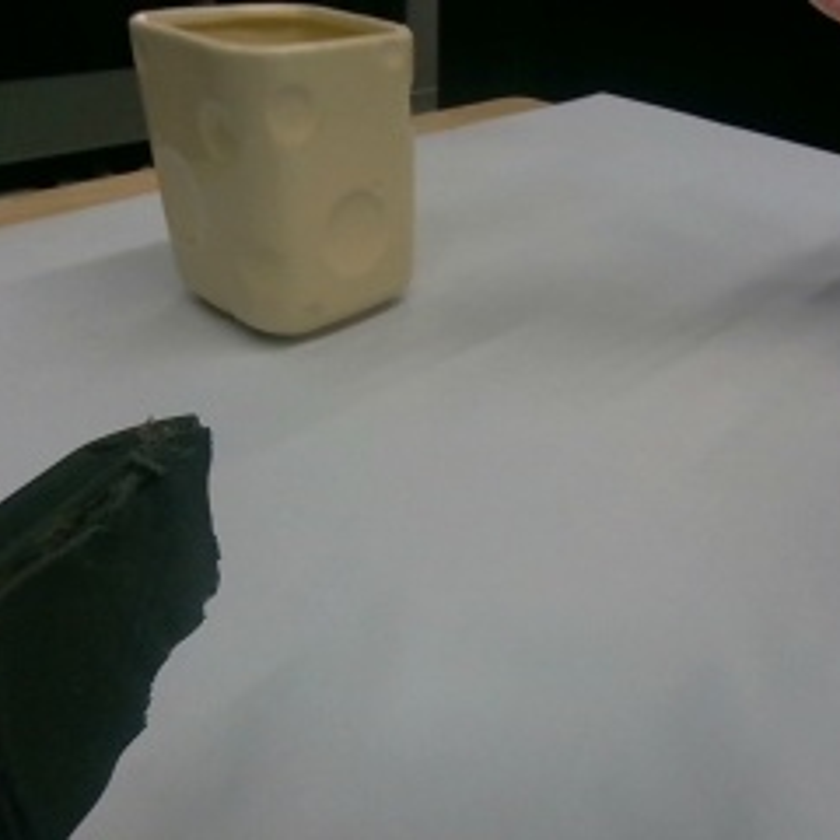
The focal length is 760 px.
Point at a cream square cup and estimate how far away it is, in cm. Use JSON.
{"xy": [274, 78], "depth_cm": 24.5}
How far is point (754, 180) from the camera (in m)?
0.525
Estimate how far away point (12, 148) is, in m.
1.506
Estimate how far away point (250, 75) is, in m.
0.242
